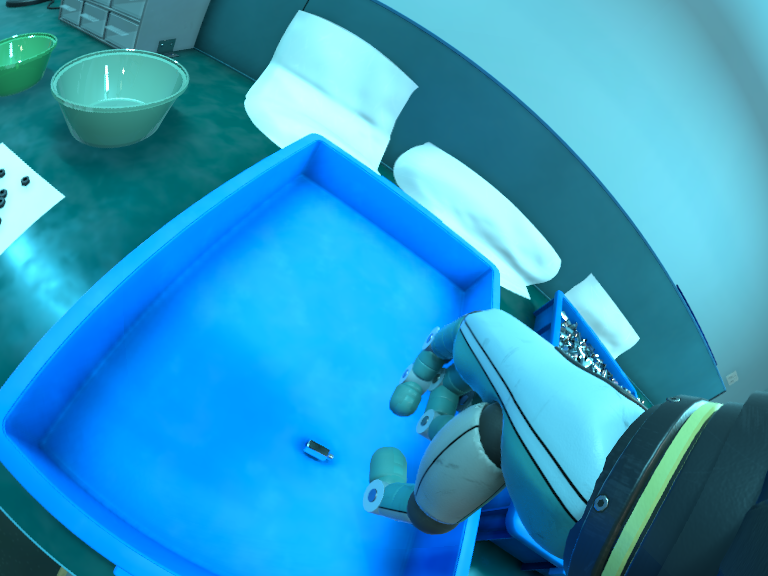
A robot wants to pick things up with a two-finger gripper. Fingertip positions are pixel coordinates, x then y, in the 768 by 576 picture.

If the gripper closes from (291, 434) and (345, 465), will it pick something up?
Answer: Yes

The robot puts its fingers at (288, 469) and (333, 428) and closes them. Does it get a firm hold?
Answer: Yes

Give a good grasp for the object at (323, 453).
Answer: [[305, 471], [327, 435]]

